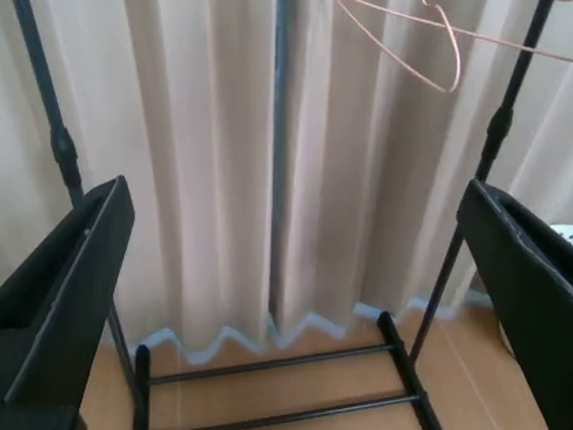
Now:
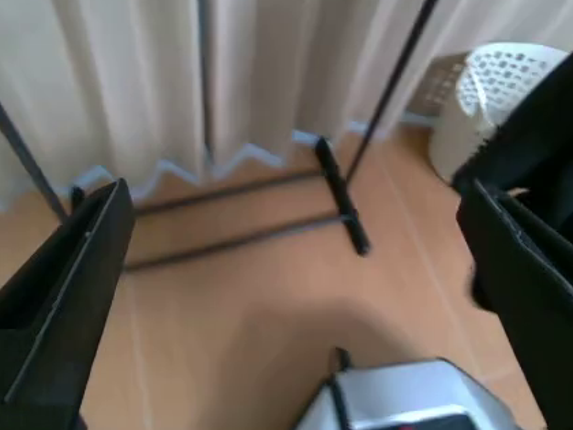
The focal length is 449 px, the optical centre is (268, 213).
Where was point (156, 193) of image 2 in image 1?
[217, 359]
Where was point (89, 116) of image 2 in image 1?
[167, 279]
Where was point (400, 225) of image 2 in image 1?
[476, 411]
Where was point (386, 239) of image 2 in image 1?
[459, 426]
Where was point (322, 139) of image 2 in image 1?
[385, 313]
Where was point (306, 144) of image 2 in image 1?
[369, 317]
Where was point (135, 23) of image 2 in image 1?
[218, 201]
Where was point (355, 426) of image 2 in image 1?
out of view
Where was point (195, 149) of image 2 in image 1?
[260, 316]
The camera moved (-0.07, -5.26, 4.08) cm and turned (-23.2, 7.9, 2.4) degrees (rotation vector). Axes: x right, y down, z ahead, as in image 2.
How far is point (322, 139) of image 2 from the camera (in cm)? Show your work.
Match in image 1: (385, 313)
Lens distortion: small
Without the rotation = (385, 313) rotated by (23.2, -7.9, -2.4) degrees = (320, 125)
Parallax in y = 125 - 139 = -14 px
Pixels from centre = 125 - 213 = -88 px
Depth = (focal length * move down - pixels from centre * move ahead) / parallax = (449 * (-5.26) - (-88) * 4.08) / (-14) = (-2361.74 - (-359.04)) / (-14) = -2002.7 / (-14) = 143.1 cm
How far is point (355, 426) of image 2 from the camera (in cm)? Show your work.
Match in image 1: out of view, so can't triangulate
Estimated depth ~ 83.5 cm
